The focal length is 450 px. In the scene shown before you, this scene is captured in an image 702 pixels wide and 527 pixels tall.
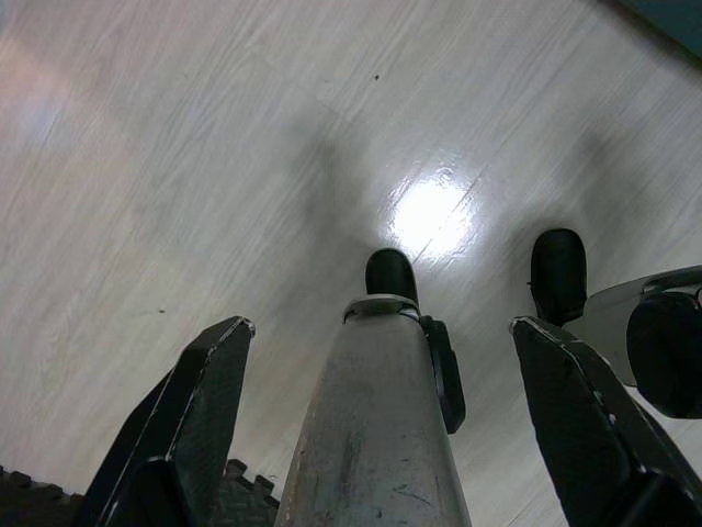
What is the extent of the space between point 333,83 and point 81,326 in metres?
0.540

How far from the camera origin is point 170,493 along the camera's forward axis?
6.9 cm

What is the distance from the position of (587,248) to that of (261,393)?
52.8 cm

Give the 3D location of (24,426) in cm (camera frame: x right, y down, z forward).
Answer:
(-54.9, 27.4, 72.5)

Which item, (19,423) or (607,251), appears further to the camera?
(19,423)

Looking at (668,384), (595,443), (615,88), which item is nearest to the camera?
(595,443)

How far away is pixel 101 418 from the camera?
0.717 m

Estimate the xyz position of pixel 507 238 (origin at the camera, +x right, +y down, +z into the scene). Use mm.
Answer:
(213, -31, 632)

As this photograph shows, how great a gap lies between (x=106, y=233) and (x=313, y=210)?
0.321 metres

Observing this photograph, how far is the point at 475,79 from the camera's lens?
60.2 centimetres

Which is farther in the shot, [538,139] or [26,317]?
[26,317]

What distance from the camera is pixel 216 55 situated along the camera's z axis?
0.620m

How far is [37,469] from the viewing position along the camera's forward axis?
0.736 meters

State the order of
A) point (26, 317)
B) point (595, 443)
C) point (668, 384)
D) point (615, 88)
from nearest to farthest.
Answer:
point (595, 443) < point (668, 384) < point (615, 88) < point (26, 317)

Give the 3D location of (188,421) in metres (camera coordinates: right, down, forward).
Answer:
(-0.028, 0.027, 0.074)

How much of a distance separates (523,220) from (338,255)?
0.882ft

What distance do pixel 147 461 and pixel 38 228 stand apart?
30.47 inches

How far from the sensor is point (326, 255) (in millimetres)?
660

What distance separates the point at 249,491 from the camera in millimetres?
715

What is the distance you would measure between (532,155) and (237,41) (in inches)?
17.27

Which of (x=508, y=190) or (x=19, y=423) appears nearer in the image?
(x=508, y=190)

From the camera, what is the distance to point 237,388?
0.332ft

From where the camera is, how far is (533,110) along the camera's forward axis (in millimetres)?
602
